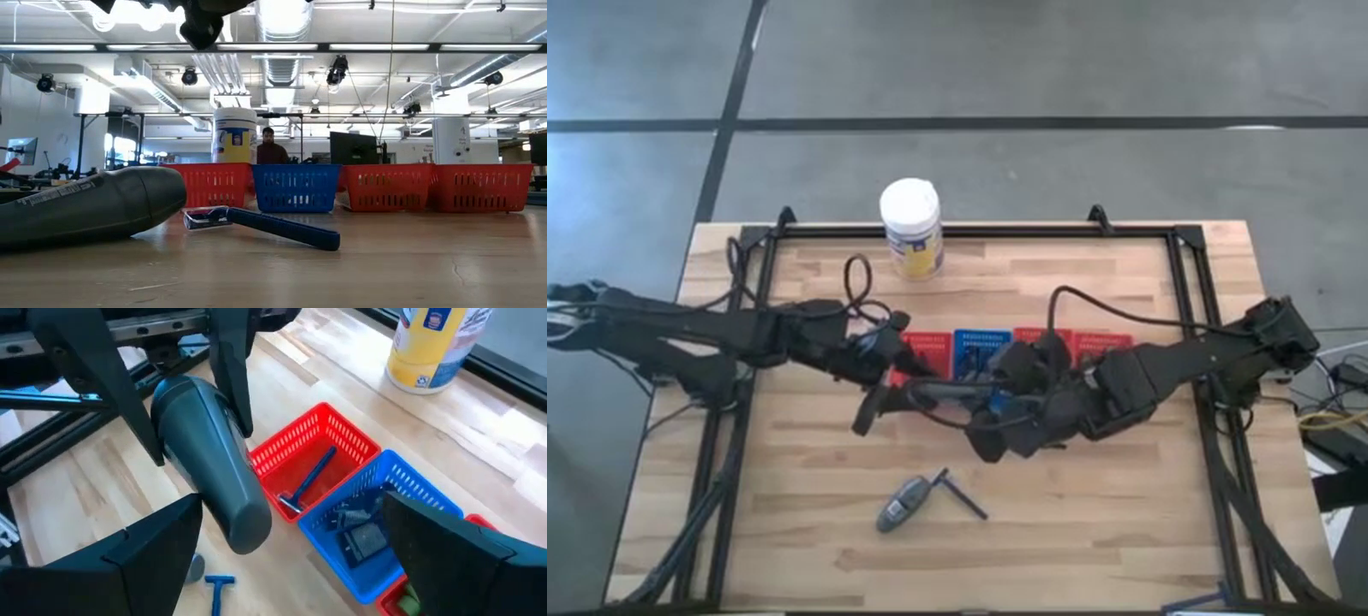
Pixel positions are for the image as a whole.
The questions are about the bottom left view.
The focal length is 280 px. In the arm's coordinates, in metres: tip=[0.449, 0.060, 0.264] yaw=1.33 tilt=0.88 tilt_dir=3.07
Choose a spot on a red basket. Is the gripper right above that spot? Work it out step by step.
Red basket: at (357, 437)
Going straight down, the gripper lands at: (324, 582)
Offset right in the picture ≈ 0.060 m
Offset up in the picture ≈ 0.173 m
Picture right, in the arm's axes = (cos(yaw), sin(yaw)) = (cos(1.33), sin(1.33)) = (0.238, 0.971)
Picture up, in the arm's axes = (-sin(yaw), cos(yaw)) = (-0.971, 0.238)
Move = offset right × picture right + offset up × picture up = 0.060 × (0.238, 0.971) + 0.173 × (-0.971, 0.238) = (-0.154, 0.099) m
Target = tip + move = (0.449, 0.060) + (-0.154, 0.099) = (0.295, 0.159) m
Distance to move = √((-0.154)² + 0.099²) = 0.183 m
Lined up (within 0.02 m)? 0.183 ≥ 0.02, so no
